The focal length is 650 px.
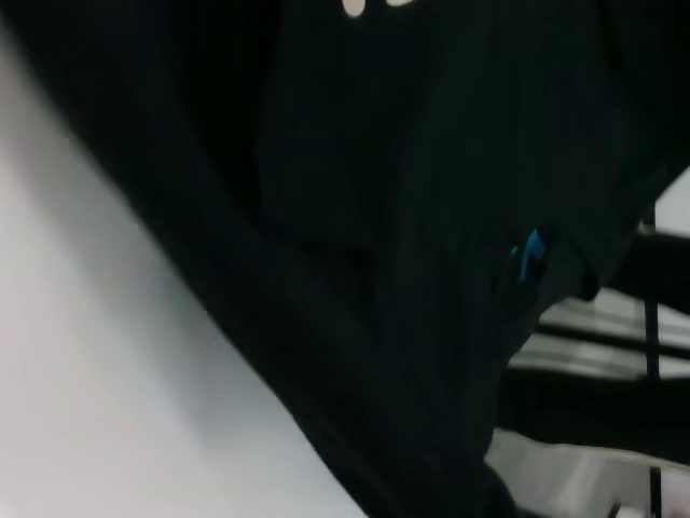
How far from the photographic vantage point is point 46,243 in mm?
166

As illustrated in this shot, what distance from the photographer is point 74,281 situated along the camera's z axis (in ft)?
0.564

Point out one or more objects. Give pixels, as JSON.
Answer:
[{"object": "shirt", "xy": [410, 236]}, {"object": "small blue tag", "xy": [528, 257]}, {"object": "white tabletop", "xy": [97, 379]}]
